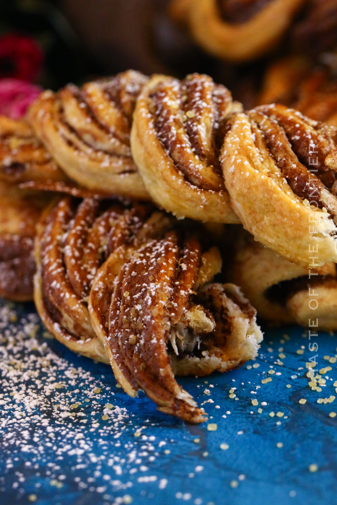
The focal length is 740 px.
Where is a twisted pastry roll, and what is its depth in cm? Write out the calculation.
Location: (169, 317)
Opposite edges: (139, 235), (204, 419)
Size in the image = √((204 − 139)² + (419 − 235)²) = 195 px
Actual size ≈ 5.5 cm
Distance = focal length × actual size / size in the image = 740 × 5.5 / 195 = 20.9 cm
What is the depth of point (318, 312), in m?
0.23
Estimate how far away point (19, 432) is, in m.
0.20
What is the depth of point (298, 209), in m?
0.20
